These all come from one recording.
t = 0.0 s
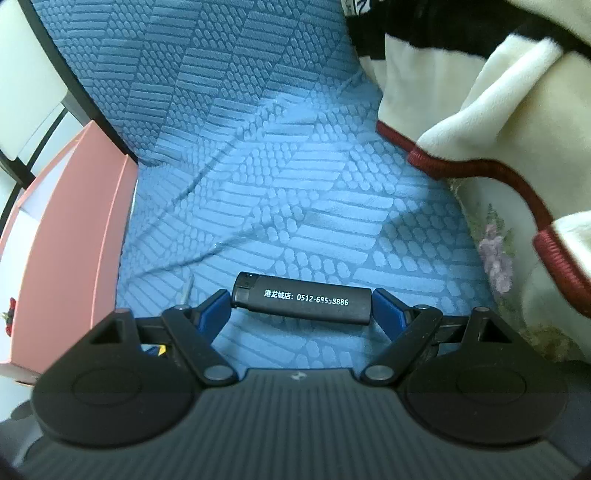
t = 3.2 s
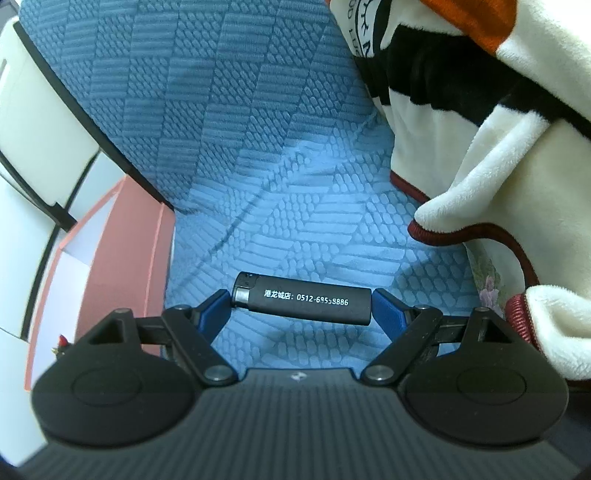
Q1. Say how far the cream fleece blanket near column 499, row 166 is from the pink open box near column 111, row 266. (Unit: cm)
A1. Around 37.0cm

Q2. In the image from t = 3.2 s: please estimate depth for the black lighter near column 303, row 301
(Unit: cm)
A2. Around 13.1cm

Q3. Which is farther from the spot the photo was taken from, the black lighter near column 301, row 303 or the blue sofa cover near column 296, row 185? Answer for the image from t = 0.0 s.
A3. The blue sofa cover

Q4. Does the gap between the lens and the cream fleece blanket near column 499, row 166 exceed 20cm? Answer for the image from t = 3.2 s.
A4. No

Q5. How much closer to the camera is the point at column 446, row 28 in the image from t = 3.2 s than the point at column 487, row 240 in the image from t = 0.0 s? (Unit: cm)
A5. 3.5cm

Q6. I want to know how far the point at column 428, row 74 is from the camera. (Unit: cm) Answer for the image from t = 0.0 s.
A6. Around 15.4cm

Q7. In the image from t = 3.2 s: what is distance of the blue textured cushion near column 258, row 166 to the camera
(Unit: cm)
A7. Around 38.6cm

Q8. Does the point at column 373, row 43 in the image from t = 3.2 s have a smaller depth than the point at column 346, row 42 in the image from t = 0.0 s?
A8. Yes

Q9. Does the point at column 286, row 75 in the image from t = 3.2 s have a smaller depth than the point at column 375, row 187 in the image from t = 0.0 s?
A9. No

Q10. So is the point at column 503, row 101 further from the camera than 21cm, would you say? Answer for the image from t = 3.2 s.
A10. No

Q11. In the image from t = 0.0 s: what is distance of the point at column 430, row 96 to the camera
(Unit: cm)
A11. Around 16.3cm

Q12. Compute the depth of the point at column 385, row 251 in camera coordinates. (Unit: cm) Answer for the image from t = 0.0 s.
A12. Around 19.0cm

